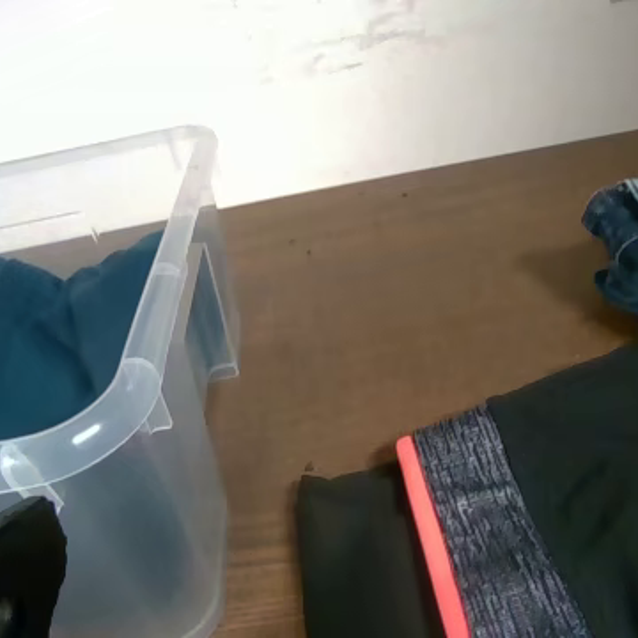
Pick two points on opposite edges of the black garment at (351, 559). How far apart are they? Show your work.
Actual span ~ 4.8 cm
Edge pixels: (302, 567), (420, 550)
Span in the image = sqrt((420 - 302)**2 + (567 - 550)**2) = 119 px
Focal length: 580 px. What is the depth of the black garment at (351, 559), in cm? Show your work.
Depth = focal length * actual span / span in the image = 580 * 4.8 / 119 = 23.4 cm
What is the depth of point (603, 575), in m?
0.19
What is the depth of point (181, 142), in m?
0.35
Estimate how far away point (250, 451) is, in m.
0.32
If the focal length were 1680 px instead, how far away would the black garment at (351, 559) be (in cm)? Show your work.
Depth = focal length * actual span / span in the image = 1680 * 4.8 / 119 = 67.8 cm
